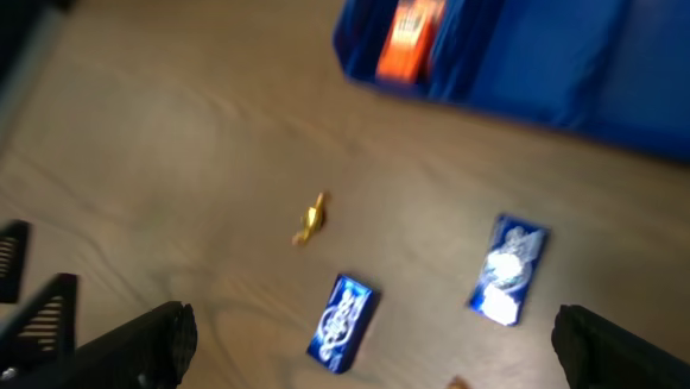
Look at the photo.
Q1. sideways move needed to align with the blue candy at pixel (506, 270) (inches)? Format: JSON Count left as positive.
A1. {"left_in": -3.6}

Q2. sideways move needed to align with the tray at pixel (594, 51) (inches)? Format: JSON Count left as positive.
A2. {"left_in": -6.6}

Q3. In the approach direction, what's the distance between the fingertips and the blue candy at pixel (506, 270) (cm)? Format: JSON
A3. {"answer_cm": 15.0}

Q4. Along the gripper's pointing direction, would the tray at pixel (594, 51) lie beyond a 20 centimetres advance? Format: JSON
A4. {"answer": true}

